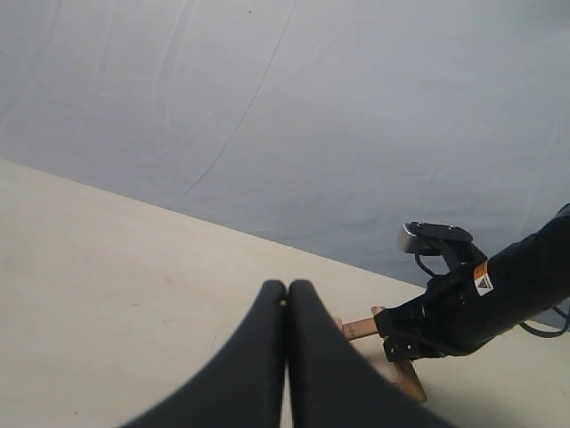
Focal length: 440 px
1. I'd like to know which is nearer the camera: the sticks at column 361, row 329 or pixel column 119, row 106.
sticks at column 361, row 329
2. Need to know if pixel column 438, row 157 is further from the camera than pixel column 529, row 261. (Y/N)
Y
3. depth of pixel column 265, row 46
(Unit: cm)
73.9
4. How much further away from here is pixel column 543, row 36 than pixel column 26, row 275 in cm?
33.2
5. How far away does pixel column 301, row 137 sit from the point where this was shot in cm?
79.7
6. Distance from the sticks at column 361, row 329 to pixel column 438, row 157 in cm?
46.2
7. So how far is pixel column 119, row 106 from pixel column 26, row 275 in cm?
37.0
